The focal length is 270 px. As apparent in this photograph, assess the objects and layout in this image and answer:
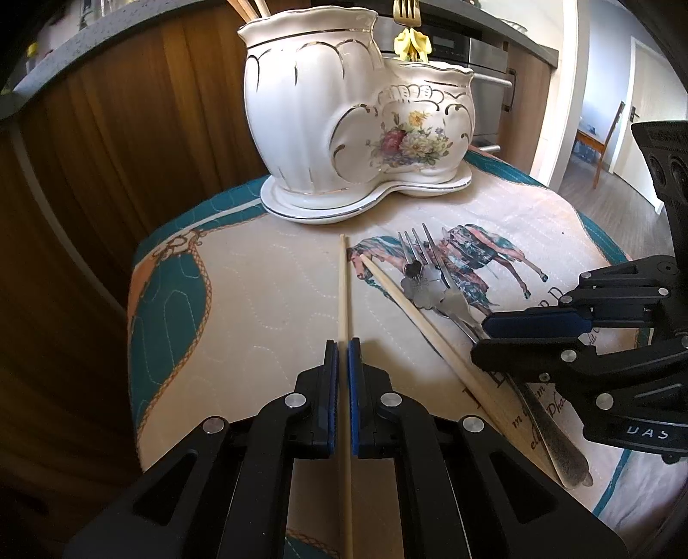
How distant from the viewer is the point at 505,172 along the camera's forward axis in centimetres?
25.5

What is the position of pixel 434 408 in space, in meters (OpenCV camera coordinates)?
(0.042, 0.058, 0.109)

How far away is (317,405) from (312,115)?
136 millimetres

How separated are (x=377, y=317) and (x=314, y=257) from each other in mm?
61

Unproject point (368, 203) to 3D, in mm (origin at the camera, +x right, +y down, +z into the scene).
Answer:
(17, -56, 178)

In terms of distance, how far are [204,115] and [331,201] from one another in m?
0.282

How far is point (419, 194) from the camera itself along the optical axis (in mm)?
206

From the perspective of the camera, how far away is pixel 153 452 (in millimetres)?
90

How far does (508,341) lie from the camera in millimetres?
101

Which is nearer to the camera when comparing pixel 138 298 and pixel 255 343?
pixel 255 343

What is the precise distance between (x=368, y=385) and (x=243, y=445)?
4.9 centimetres

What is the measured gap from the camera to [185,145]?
0.962ft

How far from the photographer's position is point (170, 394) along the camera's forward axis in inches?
4.44

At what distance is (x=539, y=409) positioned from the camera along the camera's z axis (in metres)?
0.098

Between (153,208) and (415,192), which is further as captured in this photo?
(153,208)

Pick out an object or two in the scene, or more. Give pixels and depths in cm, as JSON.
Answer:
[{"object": "ceramic holder", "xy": [356, 112], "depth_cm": 12.4}]

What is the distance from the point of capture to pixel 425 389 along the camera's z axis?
11.6 cm

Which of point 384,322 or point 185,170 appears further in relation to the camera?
point 185,170
